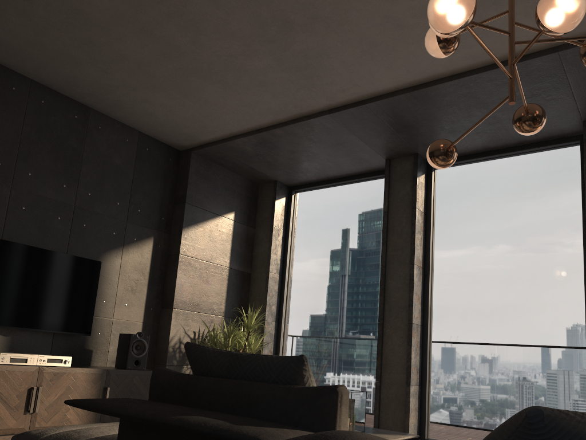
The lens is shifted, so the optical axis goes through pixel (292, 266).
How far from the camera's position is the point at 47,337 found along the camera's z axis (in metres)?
4.55

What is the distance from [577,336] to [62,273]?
463 centimetres

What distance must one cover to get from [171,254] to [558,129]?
13.4ft

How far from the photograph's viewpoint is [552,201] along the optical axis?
15.6ft

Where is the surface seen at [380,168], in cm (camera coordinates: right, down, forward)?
(102, -114, 585)

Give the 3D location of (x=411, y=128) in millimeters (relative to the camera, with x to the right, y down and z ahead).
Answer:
(1128, -1319, 4822)

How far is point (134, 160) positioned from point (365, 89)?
8.49ft

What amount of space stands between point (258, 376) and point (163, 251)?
4364 millimetres

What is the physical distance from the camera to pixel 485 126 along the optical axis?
4.69 metres

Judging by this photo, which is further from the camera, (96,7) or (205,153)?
(205,153)

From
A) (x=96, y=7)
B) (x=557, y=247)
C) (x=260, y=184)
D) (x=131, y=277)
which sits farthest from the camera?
(x=260, y=184)

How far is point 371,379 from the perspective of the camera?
551 centimetres

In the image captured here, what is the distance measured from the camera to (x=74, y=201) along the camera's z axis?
4.83m

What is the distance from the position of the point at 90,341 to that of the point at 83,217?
1.20 meters

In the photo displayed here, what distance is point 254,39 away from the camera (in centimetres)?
374

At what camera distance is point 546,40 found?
2474 mm

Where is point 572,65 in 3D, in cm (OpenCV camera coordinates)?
(203, -146, 367)

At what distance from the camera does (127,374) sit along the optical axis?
4.59 m

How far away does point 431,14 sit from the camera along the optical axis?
2.02m

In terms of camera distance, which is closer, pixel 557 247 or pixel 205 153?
pixel 557 247

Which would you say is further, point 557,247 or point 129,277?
point 129,277

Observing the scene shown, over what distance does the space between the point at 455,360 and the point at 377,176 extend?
89.4 inches

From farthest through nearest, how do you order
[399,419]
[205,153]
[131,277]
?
[205,153]
[131,277]
[399,419]
